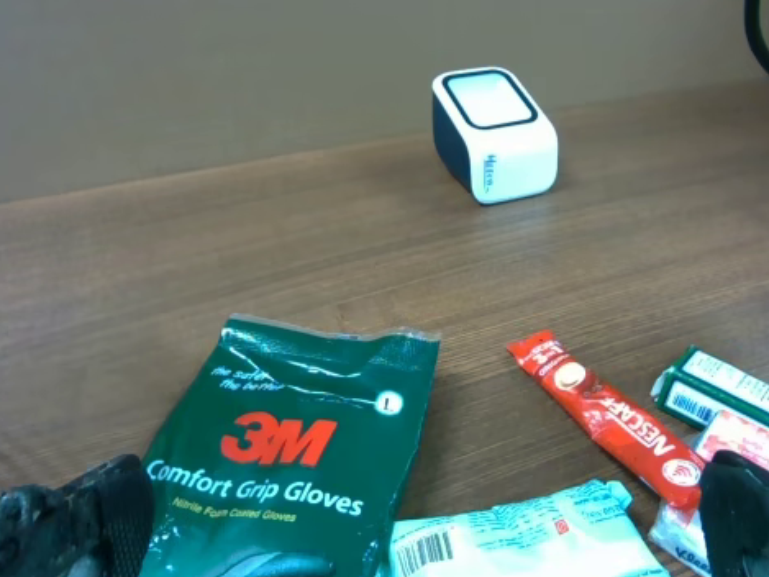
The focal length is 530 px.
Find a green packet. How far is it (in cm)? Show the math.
Position in the image: (284, 449)
Opposite edges: (150, 448), (409, 469)
Apparent span = √((409 - 150)² + (469 - 448)²) = 260 px
True span ≈ 13.2 cm
Distance = focal length × true span / apparent span = 530 × 13.2 / 260 = 26.9 cm
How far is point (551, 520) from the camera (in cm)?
21.7
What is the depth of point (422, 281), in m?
0.401
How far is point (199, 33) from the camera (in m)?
0.493
